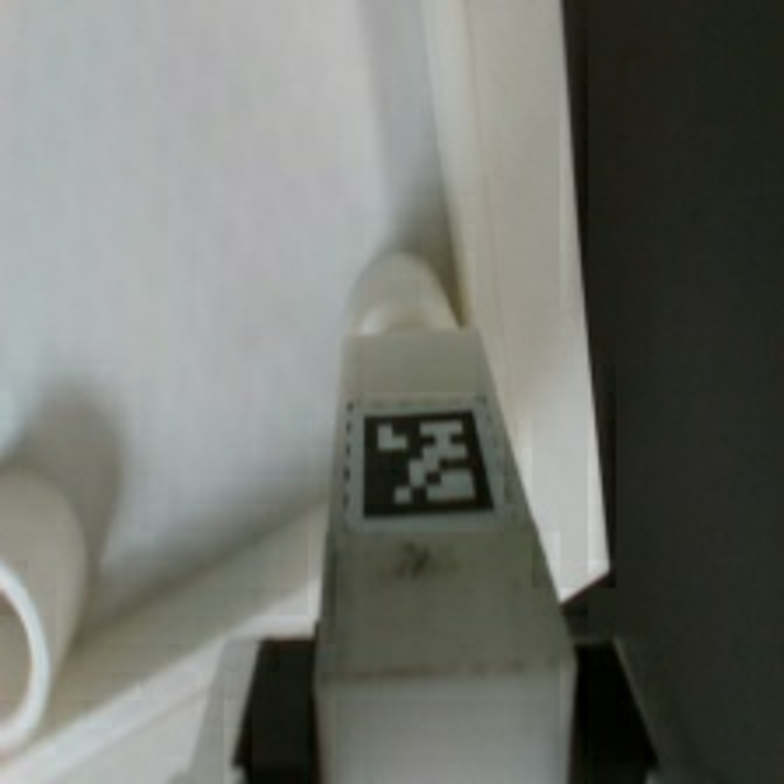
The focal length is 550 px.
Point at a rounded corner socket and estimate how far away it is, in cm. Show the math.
Position in the image: (404, 299)
Edges: (353, 296), (443, 290)
Apparent span = sqrt((443 - 353)**2 + (296 - 290)**2) = 90 px
Actual span ~ 2.4 cm
Depth = focal length * actual span / apparent span = 550 * 2.4 / 90 = 14.7 cm
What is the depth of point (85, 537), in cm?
16.4
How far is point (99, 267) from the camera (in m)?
0.150
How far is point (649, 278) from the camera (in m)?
0.169
